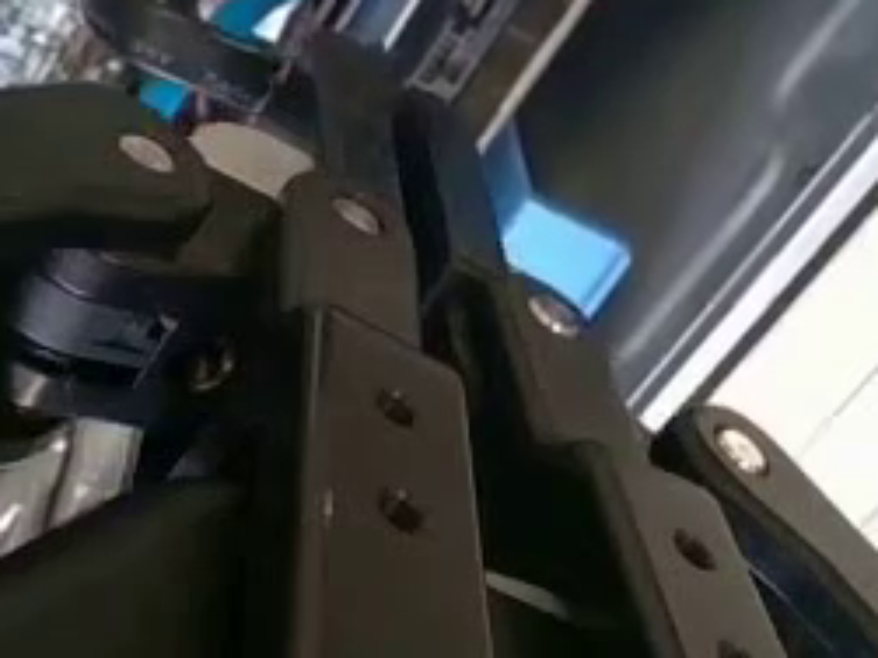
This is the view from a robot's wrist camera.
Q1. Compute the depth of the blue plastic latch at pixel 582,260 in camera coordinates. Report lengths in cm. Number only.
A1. 23.3

